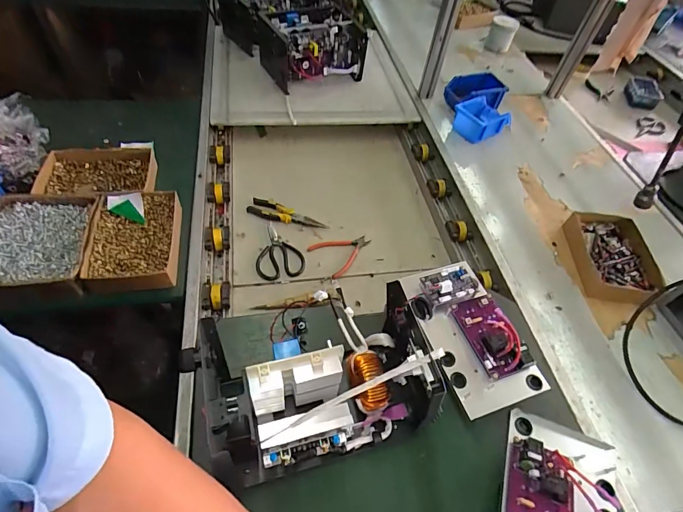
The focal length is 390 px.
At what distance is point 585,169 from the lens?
109.4 cm

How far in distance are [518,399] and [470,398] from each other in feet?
0.24

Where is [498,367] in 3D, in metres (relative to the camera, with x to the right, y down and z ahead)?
(0.247, 0.176, 0.623)

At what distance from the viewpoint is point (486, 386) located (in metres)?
0.62

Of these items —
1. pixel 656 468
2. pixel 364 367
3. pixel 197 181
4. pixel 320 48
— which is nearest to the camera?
pixel 364 367

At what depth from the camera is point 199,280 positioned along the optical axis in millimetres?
769

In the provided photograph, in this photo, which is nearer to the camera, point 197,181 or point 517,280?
point 517,280

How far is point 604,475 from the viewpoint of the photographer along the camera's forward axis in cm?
55.4

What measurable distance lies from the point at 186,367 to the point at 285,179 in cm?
75.6

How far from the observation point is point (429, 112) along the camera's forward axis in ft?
4.20

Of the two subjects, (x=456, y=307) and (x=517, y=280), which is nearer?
(x=456, y=307)

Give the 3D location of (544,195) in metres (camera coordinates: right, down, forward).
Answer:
(0.524, -0.155, 1.013)

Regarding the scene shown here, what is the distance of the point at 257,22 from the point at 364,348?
3.920ft

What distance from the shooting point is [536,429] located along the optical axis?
58.1cm

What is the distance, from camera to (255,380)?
0.50 m

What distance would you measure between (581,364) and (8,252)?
1061mm

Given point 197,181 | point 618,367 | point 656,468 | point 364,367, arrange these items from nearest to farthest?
1. point 364,367
2. point 656,468
3. point 618,367
4. point 197,181

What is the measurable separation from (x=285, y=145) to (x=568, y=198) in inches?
31.90

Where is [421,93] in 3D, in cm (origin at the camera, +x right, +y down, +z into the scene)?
(25.1, -51.1, 123.5)

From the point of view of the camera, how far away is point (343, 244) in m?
0.93

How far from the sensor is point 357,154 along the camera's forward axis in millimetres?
1158

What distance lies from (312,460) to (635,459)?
19.98 inches

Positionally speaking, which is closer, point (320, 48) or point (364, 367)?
point (364, 367)
